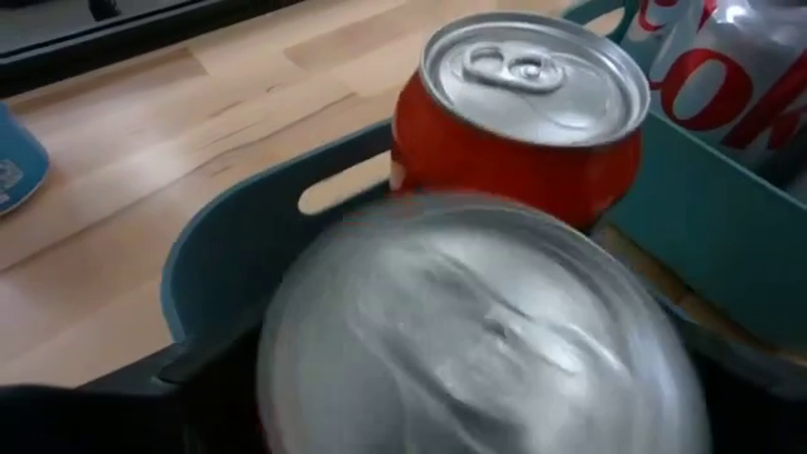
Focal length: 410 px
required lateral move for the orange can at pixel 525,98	right
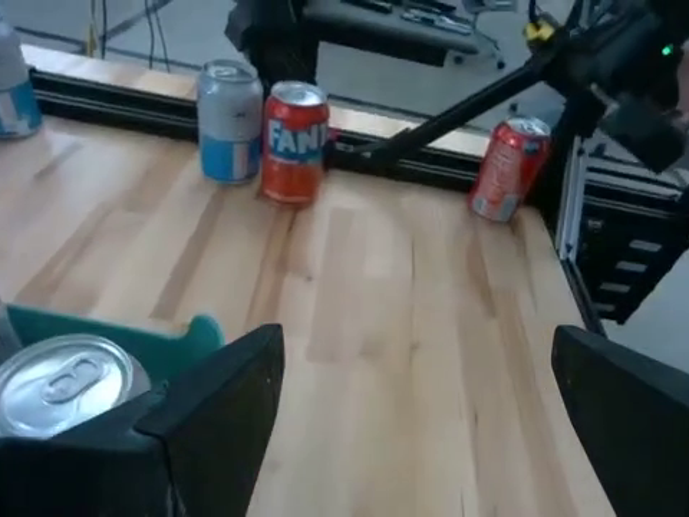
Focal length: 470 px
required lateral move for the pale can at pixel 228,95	left
